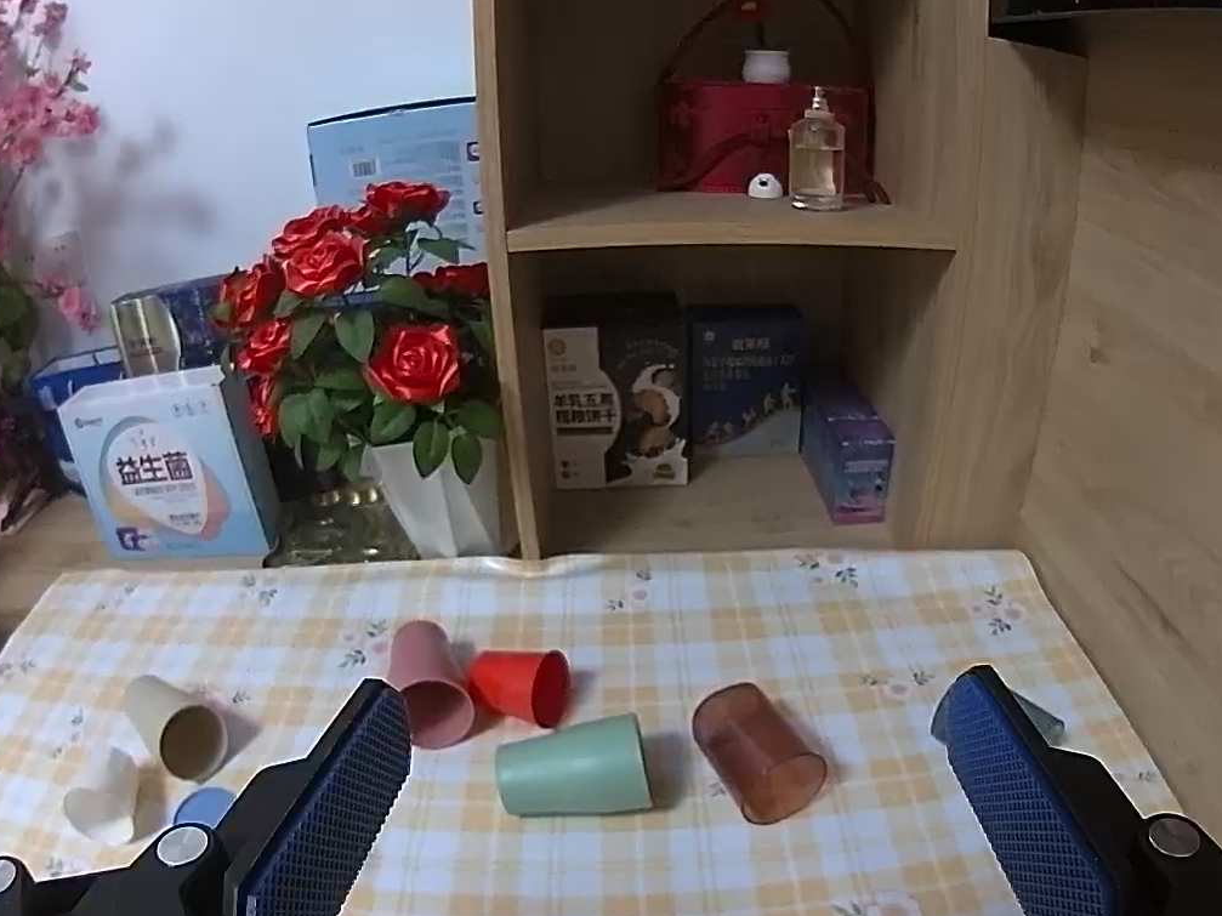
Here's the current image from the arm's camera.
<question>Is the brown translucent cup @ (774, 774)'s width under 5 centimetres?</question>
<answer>No.</answer>
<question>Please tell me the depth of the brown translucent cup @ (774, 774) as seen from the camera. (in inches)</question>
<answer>18.8 inches.</answer>
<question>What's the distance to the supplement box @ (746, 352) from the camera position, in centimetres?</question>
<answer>96.8 centimetres.</answer>
